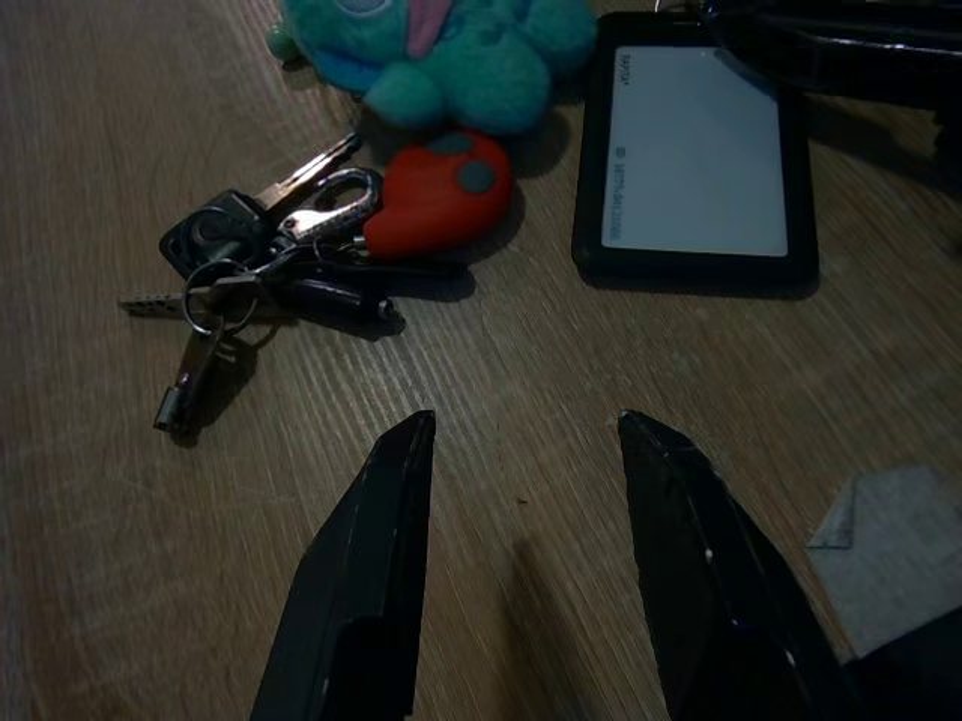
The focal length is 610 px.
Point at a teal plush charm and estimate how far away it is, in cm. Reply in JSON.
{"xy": [475, 63], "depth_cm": 18.1}
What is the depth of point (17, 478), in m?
0.19
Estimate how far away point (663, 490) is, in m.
0.09
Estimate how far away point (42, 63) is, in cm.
26.1
